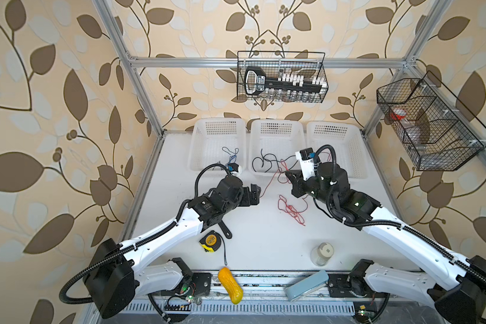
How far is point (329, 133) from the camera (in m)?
1.151
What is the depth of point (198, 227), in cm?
53.5
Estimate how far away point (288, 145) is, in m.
1.166
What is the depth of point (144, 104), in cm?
110.0
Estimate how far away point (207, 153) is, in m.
1.131
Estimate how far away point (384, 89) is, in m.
0.854
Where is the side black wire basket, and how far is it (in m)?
(440, 133), 0.733 m
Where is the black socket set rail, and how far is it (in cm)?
(256, 80), 84.8 cm
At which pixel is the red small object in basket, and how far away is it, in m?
(399, 117), 0.822 m
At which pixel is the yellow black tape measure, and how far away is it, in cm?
(210, 242), 81.8 cm
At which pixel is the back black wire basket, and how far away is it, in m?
(263, 76), 0.833 m
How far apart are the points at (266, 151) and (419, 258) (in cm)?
78.0
